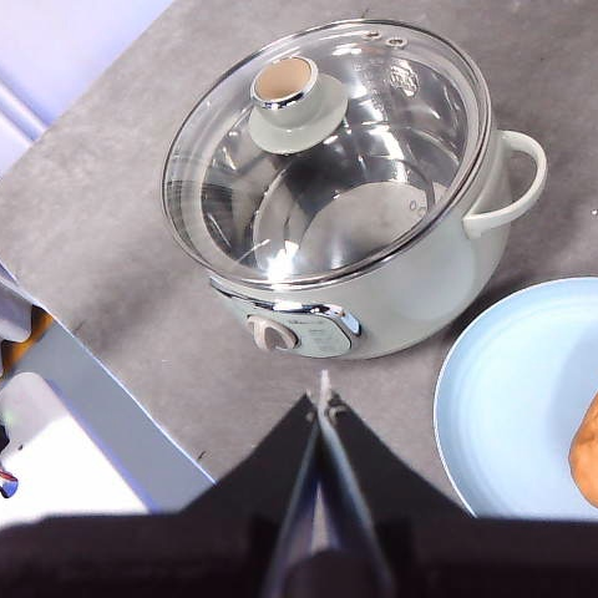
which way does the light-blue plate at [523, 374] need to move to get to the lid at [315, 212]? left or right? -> Left.
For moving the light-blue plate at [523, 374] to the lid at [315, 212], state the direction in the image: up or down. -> Up.
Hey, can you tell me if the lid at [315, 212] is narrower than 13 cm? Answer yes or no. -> No.
